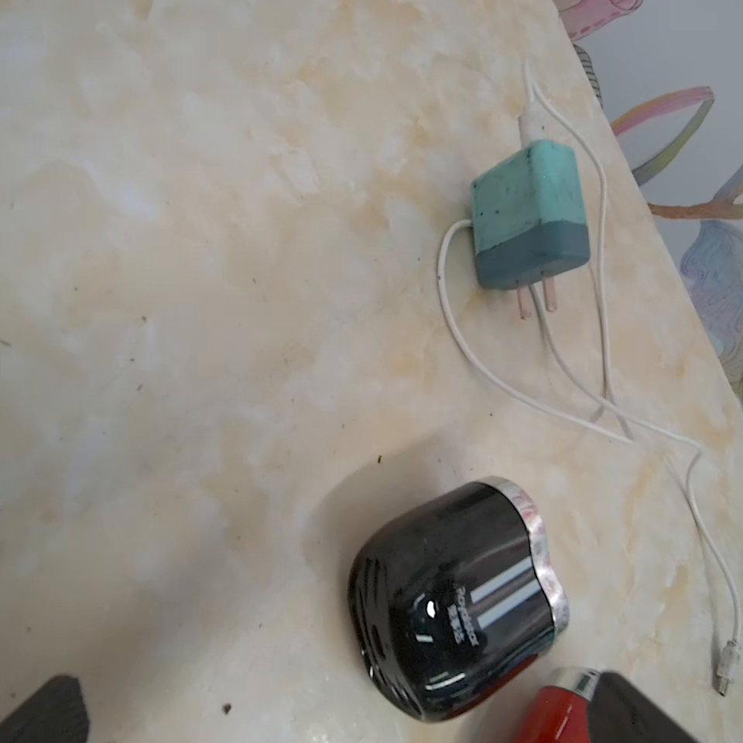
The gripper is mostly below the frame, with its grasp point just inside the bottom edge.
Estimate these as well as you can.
L/R of the black electric shaver near (x=461, y=601) w.r.t. gripper - right
the black electric shaver near (x=461, y=601) forward offset from fingertips along the gripper's pointing direction - 1.8 in
